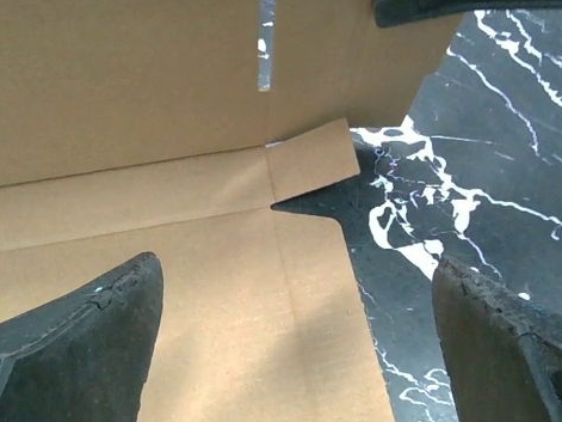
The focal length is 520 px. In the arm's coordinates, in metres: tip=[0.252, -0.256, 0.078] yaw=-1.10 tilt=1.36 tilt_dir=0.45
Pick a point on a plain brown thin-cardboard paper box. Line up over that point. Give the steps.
Plain brown thin-cardboard paper box: pixel (44, 118)
Spot straight below the gripper: (280, 324)
Offset right in the image ≈ -0.086 m
Offset up in the image ≈ 0.056 m
Image right, in the arm's axes = (cos(yaw), sin(yaw)) = (cos(-1.10), sin(-1.10)) = (0.454, -0.891)
Image up, in the arm's axes = (-sin(yaw), cos(yaw)) = (0.891, 0.454)
Move = offset right × image right + offset up × image up = -0.086 × (0.454, -0.891) + 0.056 × (0.891, 0.454) = (0.011, 0.102) m
Target = tip + move = (0.252, -0.256) + (0.011, 0.102) = (0.263, -0.154) m
Distance to move = √(0.011² + 0.102²) = 0.103 m
Lined up already (within 0.02 m)? 0.103 ≥ 0.02, so no
